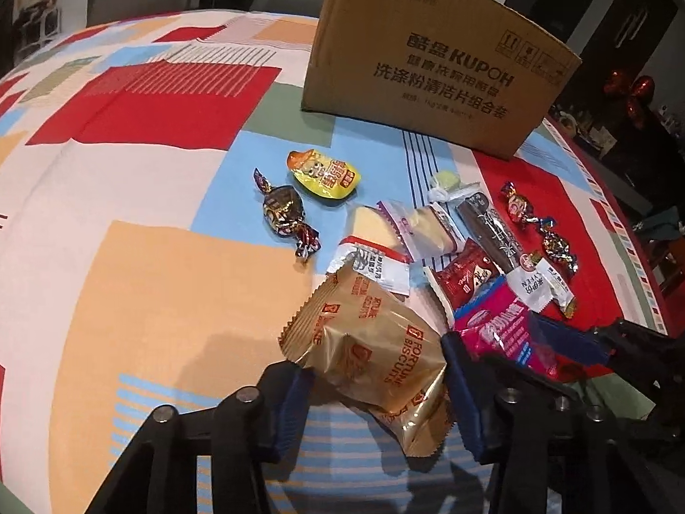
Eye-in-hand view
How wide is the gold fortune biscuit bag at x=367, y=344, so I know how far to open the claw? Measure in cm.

approximately 4.3 centimetres

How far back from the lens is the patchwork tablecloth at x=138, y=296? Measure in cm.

approximately 11.0 centimetres

